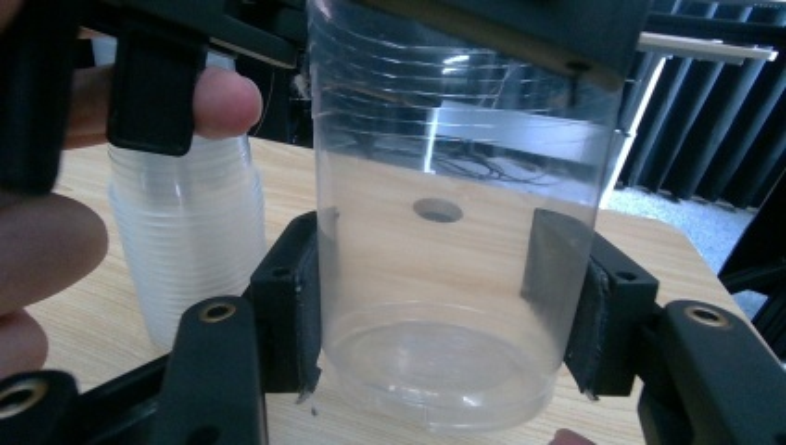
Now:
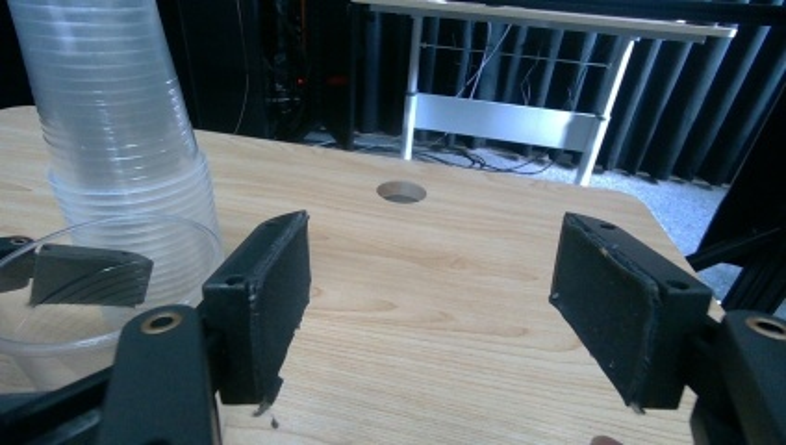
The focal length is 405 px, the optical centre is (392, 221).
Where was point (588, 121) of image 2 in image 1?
[612, 137]
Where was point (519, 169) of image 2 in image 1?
[536, 180]
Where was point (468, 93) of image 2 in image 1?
[490, 102]
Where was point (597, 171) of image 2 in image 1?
[618, 187]
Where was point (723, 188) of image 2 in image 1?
[749, 211]
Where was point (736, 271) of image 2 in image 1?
[761, 299]
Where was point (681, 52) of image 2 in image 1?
[711, 73]
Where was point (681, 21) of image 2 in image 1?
[718, 41]
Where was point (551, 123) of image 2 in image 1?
[574, 137]
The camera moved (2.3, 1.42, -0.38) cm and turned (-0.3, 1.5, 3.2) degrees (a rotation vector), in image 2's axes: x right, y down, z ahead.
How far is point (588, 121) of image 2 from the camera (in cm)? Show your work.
In image 1: (612, 137)
Lens distortion: small
Without the rotation = (612, 137) rotated by (0.3, -1.5, -3.2) degrees = (594, 124)
Disparity in x = 594 - 588 = 6 px, too small to triangulate
Depth ≈ 153.7 cm
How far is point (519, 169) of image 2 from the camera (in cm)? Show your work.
In image 1: (536, 180)
Lens distortion: small
Without the rotation = (536, 180) rotated by (0.3, -1.5, -3.2) degrees = (522, 171)
Disparity in x = 522 - 519 = 3 px, too small to triangulate
Depth ≈ 197.0 cm
